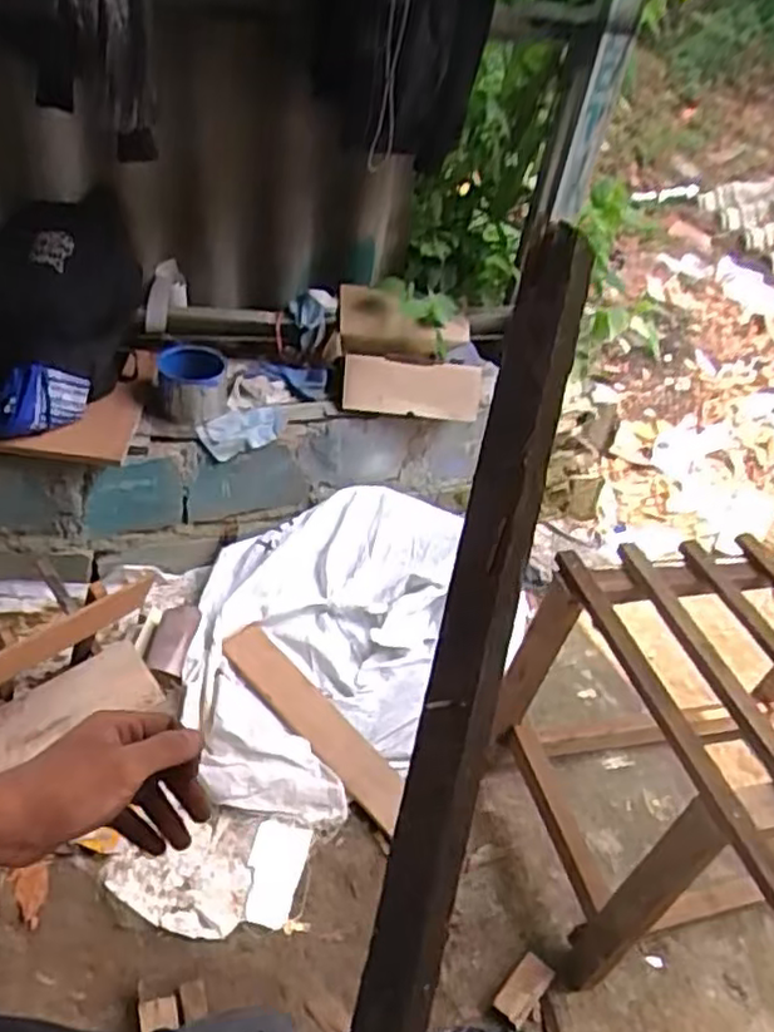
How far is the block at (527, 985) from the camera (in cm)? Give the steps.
Endpoints: (548, 966), (508, 1022)
Real size: about 11.3 cm
Apparent size = sqrt((548 - 508)^2 + (1022 - 966)^2) = 69 px
Focal length: about 800 px
Depth = focal length * real size / apparent size = 800 * 11.3 / 69 = 131.0 cm
